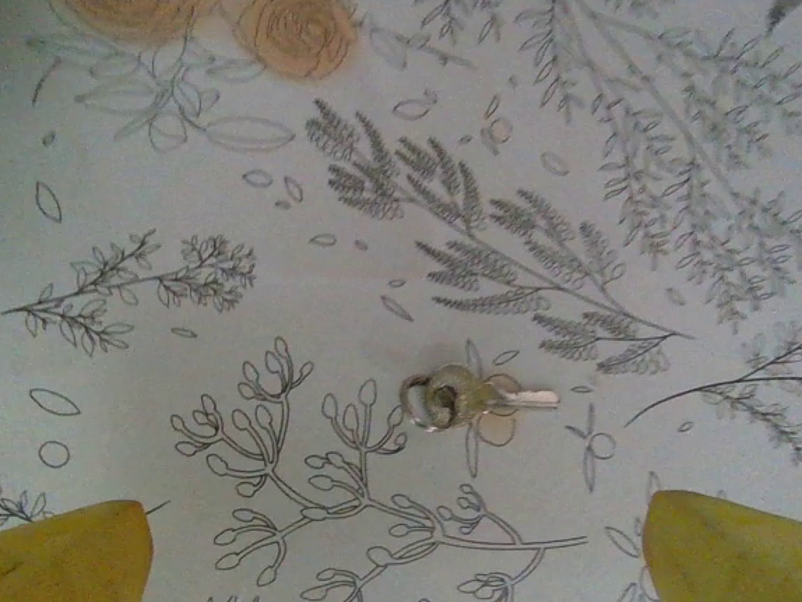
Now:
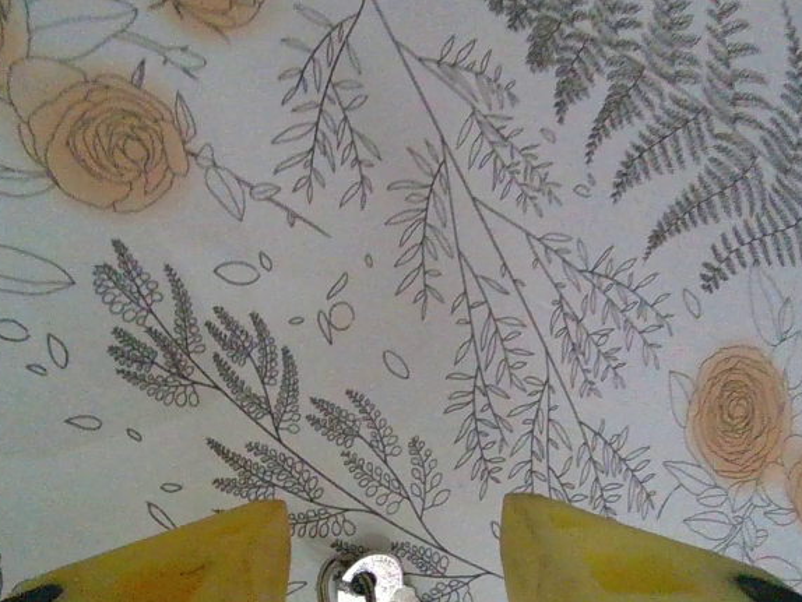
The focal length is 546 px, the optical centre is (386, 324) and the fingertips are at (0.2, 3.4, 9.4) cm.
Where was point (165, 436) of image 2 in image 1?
[384, 244]
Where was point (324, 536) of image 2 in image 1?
[525, 312]
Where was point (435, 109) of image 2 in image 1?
out of view
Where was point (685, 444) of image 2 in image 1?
out of view
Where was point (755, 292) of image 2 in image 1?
out of view
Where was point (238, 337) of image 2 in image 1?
[423, 159]
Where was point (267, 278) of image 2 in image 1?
[435, 110]
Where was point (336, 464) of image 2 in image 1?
[522, 251]
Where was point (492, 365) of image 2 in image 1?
[639, 153]
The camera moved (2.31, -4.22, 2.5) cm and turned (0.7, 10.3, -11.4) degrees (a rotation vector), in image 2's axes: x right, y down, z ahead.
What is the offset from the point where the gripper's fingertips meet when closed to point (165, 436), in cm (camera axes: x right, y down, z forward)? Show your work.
Match in image 1: (384, 244)
Lens distortion: small
Corrected for the turn = (384, 244) rotated by (-0.7, -10.3, 11.4) degrees = (301, 241)
Parallax in y = 241 - 436 = -195 px
Pixels from centre = 241 - 324 = -83 px
Depth = (focal length * move down - pixels from centre * move ahead) / parallax = (546 * (-4.22) - (-83) * 2.5) / (-195) = (-2304.12 - (-207.5)) / (-195) = -2096.62 / (-195) = 10.8 cm
Right of the camera = (x - centre x) * depth / focal length = (165 - 386) * 10.8 / 546 = -4.4 cm
Down from the camera = (y - centre y) * depth / focal length = (436 - 324) * 10.8 / 546 = 2.2 cm
Offset = (right, down, depth) - fingertips = (-4.4, 2.2, 10.8) - (0.2, 3.4, 9.4) = (-4.6, -1.2, 1.4) cm
Would closing now pinch that exact spot? no
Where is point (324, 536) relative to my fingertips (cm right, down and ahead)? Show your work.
Match in image 1: (525, 312)
Lens distortion: small
Corrected for the turn = (525, 312) rotated by (-0.7, -10.3, 11.4) degrees = (424, 336)
Parallax in y = 336 - 536 = -200 px
Pixels from centre = 336 - 324 = 12 px
Depth = (focal length * move down - pixels from centre * move ahead) / parallax = (546 * (-4.22) - 12 * 2.5) / (-200) = (-2304.12 - 30) / (-200) = -2334.12 / (-200) = 11.7 cm
Right of the camera = (x - centre x) * depth / focal length = (324 - 386) * 11.7 / 546 = -1.3 cm
Down from the camera = (y - centre y) * depth / focal length = (536 - 324) * 11.7 / 546 = 4.5 cm
Offset = (right, down, depth) - fingertips = (-1.3, 4.5, 11.7) - (0.2, 3.4, 9.4) = (-1.5, 1.1, 2.3) cm
Would closing now pinch that exact spot? no
